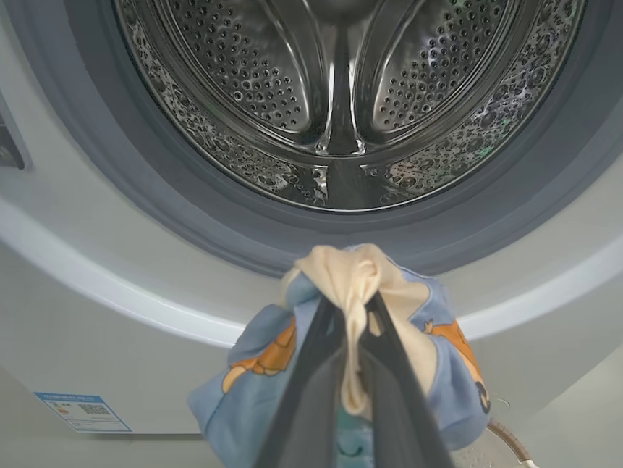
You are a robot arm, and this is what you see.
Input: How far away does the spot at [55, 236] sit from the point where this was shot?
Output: 8in.
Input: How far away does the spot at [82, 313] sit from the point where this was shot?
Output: 10in.
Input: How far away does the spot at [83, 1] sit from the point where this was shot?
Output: 5in.
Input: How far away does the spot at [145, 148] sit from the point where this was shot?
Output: 7in.
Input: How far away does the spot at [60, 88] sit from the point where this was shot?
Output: 6in.
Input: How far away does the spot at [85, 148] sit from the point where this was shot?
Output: 7in.
